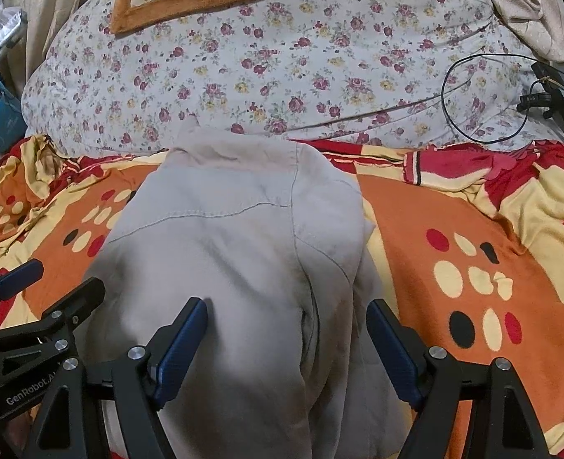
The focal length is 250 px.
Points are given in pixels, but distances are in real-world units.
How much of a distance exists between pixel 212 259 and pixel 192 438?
0.10 metres

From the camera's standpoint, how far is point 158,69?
0.41m

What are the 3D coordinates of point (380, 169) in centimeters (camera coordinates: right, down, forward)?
(15.1, -9.3, 36.2)

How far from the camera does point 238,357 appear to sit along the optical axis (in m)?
0.10

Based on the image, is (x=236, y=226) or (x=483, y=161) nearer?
(x=236, y=226)

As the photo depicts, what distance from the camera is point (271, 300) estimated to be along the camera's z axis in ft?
0.39

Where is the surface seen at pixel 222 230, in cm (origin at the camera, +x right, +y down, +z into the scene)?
(-3.8, 0.1, 15.6)

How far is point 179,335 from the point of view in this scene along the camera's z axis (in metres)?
0.08

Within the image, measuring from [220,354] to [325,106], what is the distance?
0.41 meters

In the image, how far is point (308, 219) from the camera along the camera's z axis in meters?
0.15

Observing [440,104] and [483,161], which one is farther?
[440,104]

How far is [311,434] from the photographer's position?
9.0 centimetres

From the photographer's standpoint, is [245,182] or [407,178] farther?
[407,178]

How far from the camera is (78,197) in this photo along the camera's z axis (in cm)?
35.9

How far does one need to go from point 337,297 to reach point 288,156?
133mm

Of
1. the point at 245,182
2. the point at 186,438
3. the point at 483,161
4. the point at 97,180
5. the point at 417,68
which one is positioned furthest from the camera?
the point at 97,180

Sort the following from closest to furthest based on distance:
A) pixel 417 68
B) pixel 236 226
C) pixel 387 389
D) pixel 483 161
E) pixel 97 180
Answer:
1. pixel 387 389
2. pixel 236 226
3. pixel 483 161
4. pixel 417 68
5. pixel 97 180

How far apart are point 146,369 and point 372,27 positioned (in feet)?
1.84

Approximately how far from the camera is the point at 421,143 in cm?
39.4

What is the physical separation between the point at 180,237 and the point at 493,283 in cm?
28.1

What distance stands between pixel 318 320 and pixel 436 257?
16.7 centimetres

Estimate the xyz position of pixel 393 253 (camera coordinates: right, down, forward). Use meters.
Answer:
(0.106, 0.022, 0.224)

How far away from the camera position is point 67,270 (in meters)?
0.22
